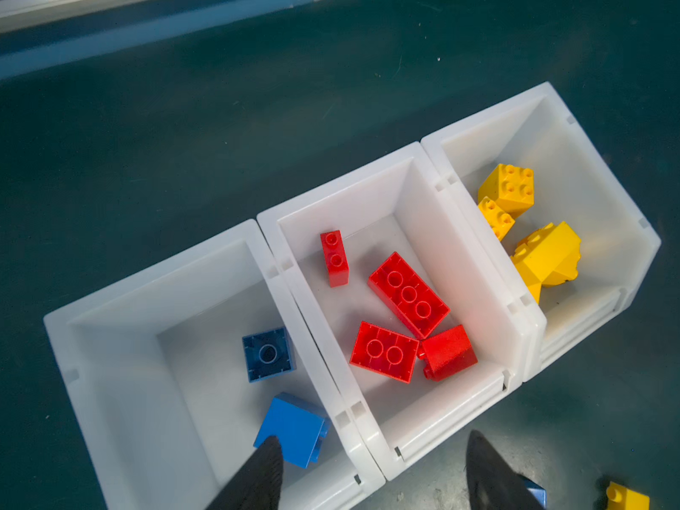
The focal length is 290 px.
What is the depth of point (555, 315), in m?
0.247
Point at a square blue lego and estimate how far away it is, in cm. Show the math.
Pixel: (297, 422)
Endpoints: (265, 417), (321, 442)
Span in pixels = √((321 - 265)² + (442 - 417)²) = 61 px
Actual span ≈ 4.1 cm
Distance from the camera = focal length × actual span / span in pixels = 290 × 4.1 / 61 = 19.5 cm
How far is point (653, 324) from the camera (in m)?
0.272
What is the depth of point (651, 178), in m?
0.306
